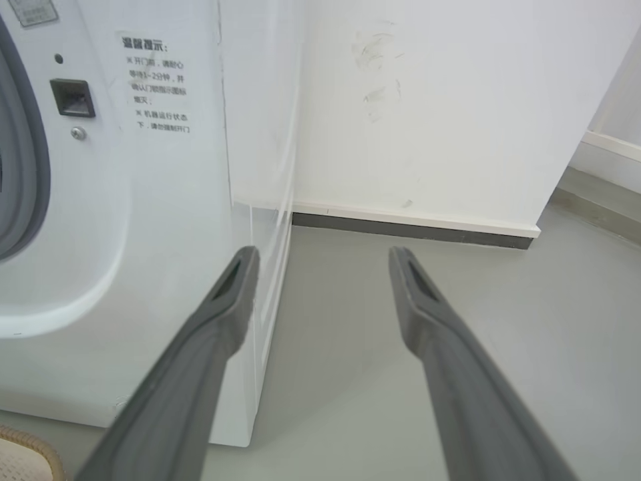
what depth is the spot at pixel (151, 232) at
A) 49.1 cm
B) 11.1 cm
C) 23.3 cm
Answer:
C)
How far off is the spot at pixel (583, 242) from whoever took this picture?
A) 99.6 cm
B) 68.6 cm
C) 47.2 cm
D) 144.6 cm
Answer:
A)
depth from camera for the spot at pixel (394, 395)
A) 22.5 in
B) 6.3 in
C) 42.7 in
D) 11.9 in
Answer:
A)
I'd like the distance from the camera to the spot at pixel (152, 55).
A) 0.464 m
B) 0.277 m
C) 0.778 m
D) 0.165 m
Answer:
D)
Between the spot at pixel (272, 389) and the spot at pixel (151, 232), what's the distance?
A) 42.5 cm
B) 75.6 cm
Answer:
A)
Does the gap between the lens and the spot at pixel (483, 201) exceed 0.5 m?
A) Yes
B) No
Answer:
A)
